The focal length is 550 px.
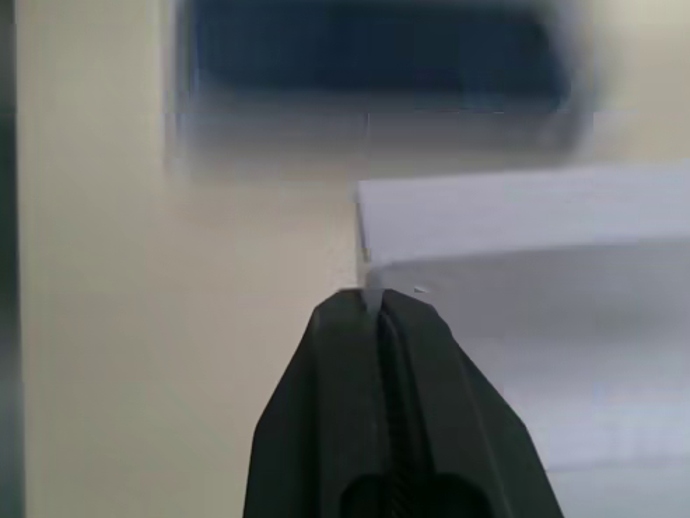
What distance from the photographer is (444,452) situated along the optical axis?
2.32 inches

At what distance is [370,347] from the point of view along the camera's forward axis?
73 millimetres

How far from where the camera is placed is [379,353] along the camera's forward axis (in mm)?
78

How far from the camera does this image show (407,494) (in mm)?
61

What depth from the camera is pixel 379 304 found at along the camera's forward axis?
0.088 m

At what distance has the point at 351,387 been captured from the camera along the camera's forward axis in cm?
6.6

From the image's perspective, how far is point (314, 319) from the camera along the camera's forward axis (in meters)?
0.080

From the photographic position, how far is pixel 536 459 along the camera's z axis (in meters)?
0.063
